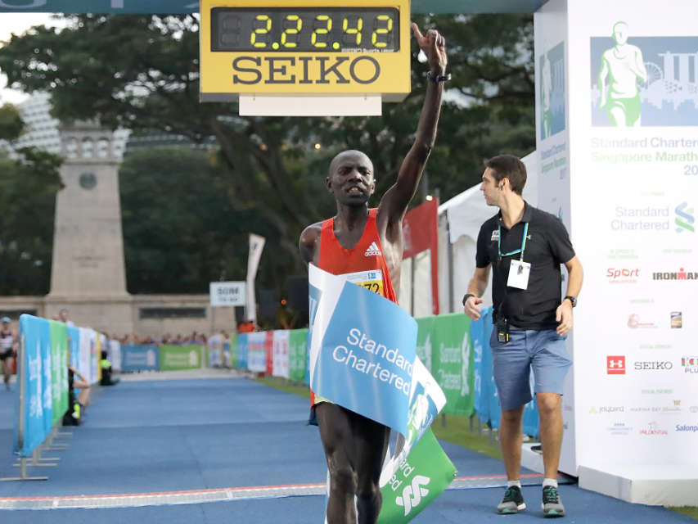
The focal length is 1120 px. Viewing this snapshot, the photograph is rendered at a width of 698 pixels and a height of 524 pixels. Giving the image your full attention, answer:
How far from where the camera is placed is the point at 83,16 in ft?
91.4

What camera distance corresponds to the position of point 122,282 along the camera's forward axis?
61025 millimetres

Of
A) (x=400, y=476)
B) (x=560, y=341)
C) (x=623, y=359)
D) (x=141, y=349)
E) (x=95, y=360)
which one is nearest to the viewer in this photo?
(x=400, y=476)

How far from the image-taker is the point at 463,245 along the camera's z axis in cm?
1646

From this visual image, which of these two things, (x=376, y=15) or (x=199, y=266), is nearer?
(x=376, y=15)

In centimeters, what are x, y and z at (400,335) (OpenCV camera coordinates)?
(21, 29, 446)

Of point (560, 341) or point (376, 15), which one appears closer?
point (560, 341)

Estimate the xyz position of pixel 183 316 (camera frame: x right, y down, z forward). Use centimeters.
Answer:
(-983, 324, 6625)

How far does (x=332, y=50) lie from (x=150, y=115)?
21214 millimetres

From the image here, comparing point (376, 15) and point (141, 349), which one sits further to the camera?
point (141, 349)

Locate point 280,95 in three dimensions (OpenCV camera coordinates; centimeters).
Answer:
(-54, -130, 871)

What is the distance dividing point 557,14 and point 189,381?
26.0 meters

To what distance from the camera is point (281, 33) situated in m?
8.68

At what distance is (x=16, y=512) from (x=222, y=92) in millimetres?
3599

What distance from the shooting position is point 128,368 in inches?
1914

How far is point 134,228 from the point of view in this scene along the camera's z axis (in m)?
72.1

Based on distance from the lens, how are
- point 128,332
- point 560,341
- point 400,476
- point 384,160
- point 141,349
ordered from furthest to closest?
point 128,332, point 141,349, point 384,160, point 560,341, point 400,476

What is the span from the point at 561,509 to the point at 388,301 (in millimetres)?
2429

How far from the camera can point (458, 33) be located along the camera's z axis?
2502cm

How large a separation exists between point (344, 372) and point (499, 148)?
3193 cm

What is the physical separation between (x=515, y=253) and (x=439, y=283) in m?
11.2

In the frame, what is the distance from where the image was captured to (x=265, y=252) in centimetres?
5907

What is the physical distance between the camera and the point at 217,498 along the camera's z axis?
7.27 meters
